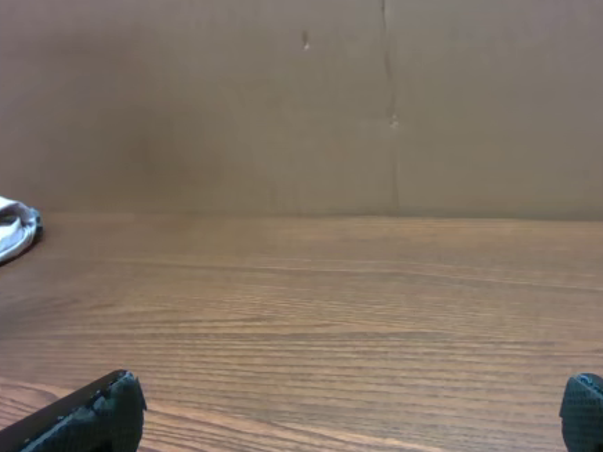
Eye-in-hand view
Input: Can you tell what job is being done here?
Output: No clear task; the gripper holds nothing
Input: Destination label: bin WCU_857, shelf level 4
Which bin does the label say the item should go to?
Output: The label says it should go to bin WCU_857.
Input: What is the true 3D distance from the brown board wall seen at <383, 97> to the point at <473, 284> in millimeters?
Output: Roughly 265mm.
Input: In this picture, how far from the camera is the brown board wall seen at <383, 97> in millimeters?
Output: The depth is 570mm.
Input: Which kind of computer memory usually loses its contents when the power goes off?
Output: RAM
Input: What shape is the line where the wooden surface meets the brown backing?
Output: A straight line
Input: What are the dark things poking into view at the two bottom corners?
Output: Gripper fingers
